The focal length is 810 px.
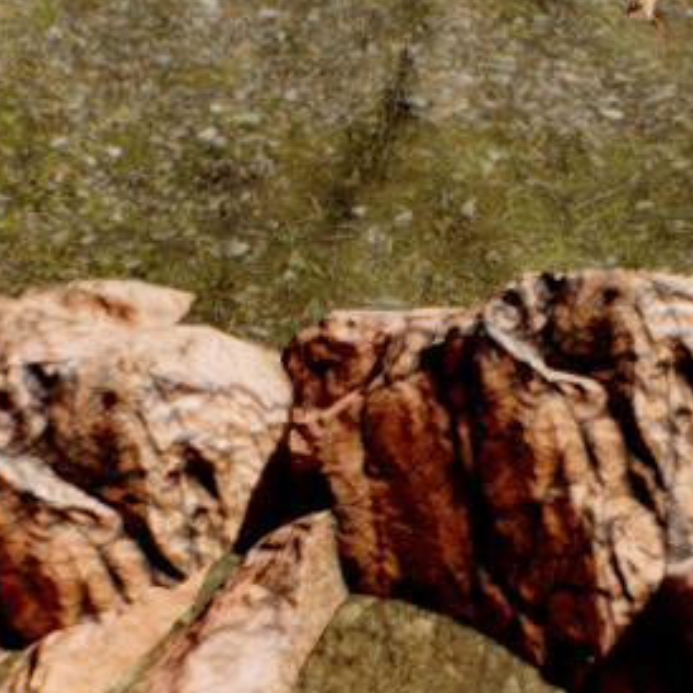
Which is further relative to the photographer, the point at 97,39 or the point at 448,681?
the point at 97,39

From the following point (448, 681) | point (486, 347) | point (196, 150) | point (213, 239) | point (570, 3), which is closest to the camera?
point (448, 681)

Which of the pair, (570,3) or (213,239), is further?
(570,3)

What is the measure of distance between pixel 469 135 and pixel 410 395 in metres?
27.6

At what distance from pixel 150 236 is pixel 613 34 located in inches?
1362

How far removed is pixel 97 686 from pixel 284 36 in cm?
5117

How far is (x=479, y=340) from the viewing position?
25.0 metres

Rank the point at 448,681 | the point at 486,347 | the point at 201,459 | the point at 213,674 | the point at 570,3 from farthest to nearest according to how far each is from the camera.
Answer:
the point at 570,3 > the point at 201,459 > the point at 486,347 > the point at 213,674 > the point at 448,681

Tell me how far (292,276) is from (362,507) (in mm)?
18427

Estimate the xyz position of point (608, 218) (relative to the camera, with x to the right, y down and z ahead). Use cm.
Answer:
(1344, -641, 4146)

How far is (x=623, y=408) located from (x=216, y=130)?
39.4 metres

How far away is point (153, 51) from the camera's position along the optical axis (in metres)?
63.9

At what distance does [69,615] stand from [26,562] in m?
2.03

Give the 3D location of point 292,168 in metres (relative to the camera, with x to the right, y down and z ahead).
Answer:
(-2.66, -9.84, 50.98)

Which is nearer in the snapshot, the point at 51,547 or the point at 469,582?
the point at 469,582

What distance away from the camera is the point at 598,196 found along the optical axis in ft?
143

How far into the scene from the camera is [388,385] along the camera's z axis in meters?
26.6

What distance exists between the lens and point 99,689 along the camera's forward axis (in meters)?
23.8

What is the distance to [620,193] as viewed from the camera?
142ft

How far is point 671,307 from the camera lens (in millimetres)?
24454

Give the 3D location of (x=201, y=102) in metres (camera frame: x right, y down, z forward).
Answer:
(-8.69, -15.07, 58.88)

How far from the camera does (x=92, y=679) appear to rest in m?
23.9

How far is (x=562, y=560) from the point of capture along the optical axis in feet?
69.3
